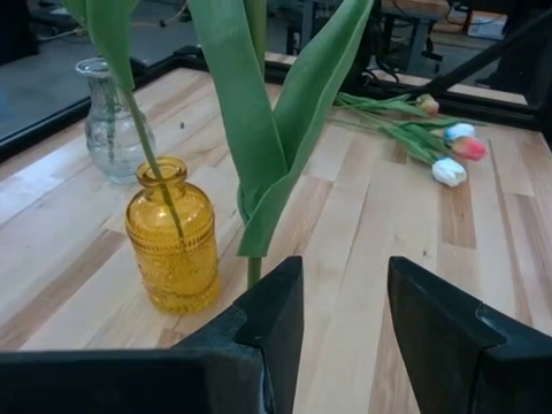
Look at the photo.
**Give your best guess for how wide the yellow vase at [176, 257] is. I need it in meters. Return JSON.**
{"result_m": 0.059}

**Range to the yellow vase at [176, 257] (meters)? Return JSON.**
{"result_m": 0.273}

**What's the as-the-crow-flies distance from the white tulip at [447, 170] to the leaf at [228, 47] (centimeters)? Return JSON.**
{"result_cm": 44.5}

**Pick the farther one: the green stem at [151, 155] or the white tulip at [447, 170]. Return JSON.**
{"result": "white tulip"}

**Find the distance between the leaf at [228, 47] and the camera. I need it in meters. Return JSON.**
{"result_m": 0.095}

